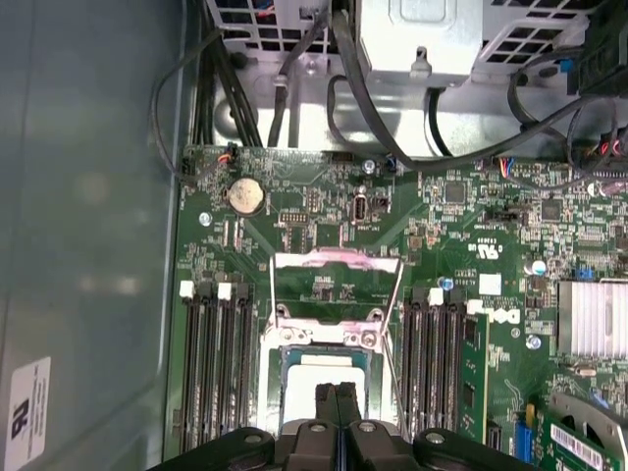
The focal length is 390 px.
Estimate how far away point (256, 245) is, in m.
0.229
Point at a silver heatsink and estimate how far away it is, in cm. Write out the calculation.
Pixel: (592, 308)
Edge pixels: (593, 283), (593, 356)
Size in the image = 356 - 283 = 73 px
Physical size: about 4.2 cm
Depth = focal length * physical size / size in the image = 390 * 4.2 / 73 = 22.4 cm
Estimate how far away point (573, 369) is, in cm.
22.5
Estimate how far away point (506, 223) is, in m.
0.231
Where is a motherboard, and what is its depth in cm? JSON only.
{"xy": [461, 293], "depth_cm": 22.9}
